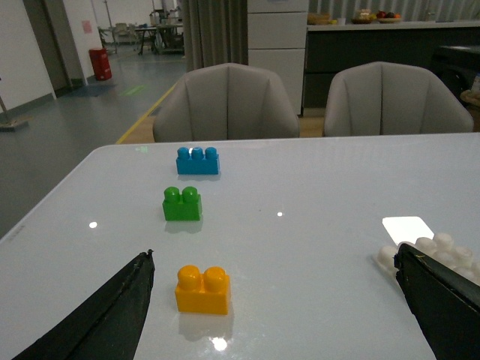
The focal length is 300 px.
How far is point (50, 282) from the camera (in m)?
0.432
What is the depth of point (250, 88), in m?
0.988
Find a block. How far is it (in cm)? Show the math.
Pixel: (200, 292)
Edges: (176, 287), (229, 291)
Apparent span = sqrt((229 - 176)**2 + (291 - 287)**2) = 53 px
Physical span ~ 6.4 cm
Distance = focal length * physical span / apparent span = 300 * 6.4 / 53 = 36.2 cm
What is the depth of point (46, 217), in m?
0.577
